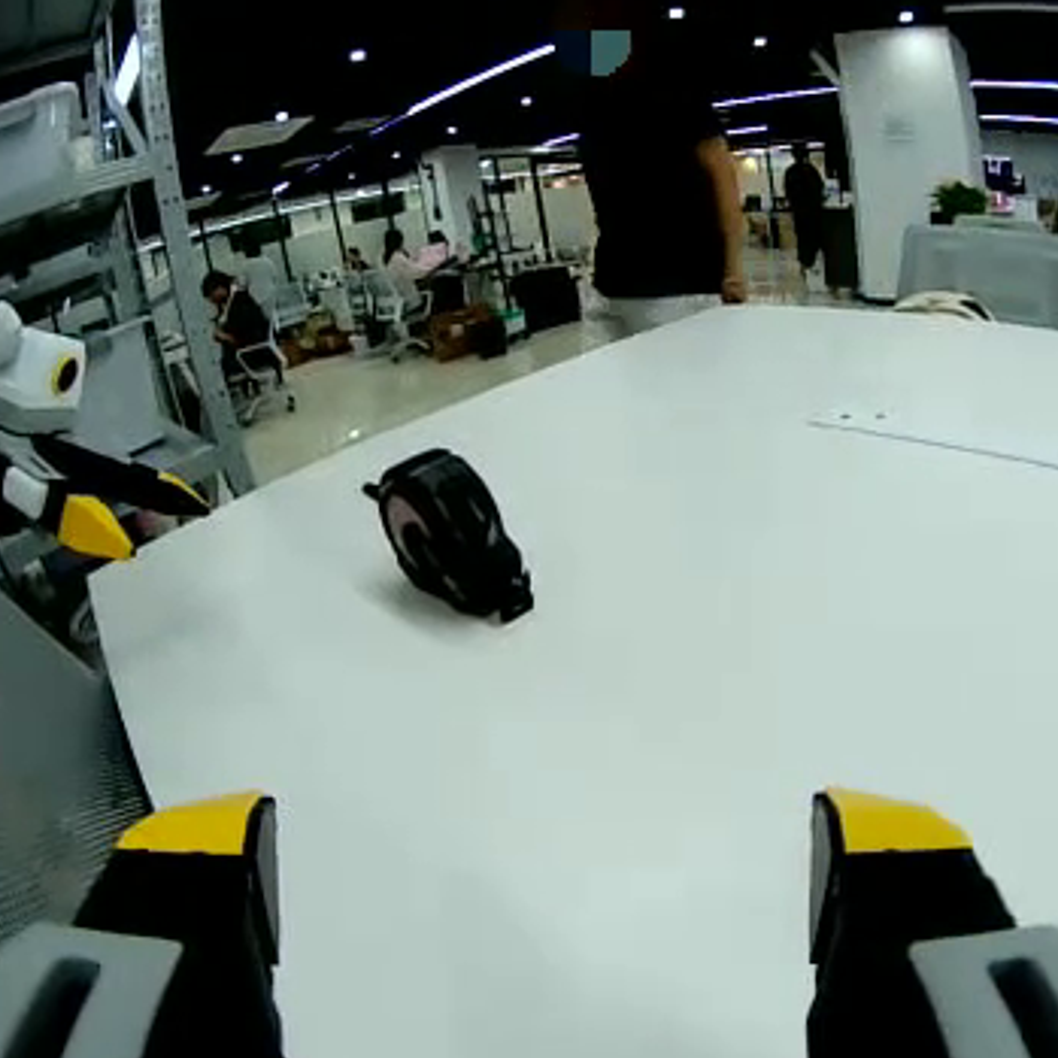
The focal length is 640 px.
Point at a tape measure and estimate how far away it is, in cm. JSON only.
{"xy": [444, 535], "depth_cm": 34.9}
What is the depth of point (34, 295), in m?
1.541
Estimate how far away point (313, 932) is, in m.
0.186
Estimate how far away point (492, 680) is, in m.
0.313
